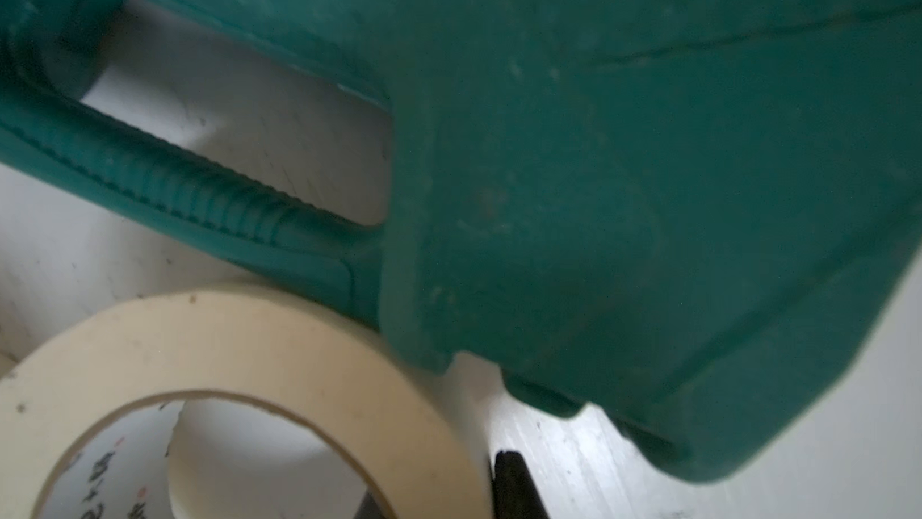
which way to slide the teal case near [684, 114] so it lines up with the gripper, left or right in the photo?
left

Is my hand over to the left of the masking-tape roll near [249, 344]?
no

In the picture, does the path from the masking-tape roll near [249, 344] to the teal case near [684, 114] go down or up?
up

